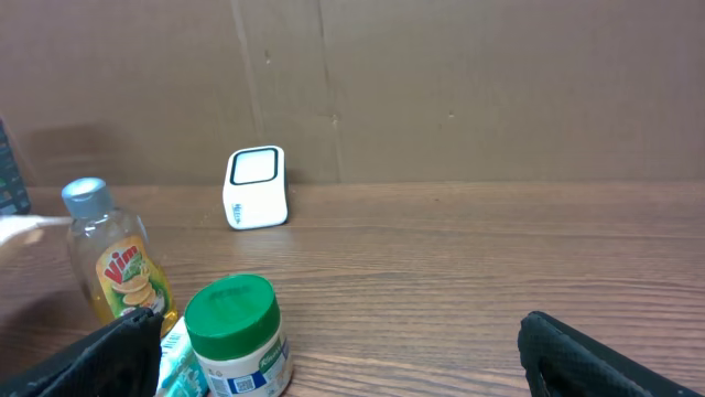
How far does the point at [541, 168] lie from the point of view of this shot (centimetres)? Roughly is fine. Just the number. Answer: 58
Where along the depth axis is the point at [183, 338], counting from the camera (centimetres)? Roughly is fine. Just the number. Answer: 28
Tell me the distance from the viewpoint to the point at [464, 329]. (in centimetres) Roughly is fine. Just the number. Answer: 32
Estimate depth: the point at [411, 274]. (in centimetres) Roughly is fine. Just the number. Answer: 40
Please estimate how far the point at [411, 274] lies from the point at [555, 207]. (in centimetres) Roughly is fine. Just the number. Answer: 25
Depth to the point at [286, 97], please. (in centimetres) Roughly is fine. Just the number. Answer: 61
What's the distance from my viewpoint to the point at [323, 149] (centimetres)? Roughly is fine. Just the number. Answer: 64
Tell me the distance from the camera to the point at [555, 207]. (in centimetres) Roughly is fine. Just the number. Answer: 50
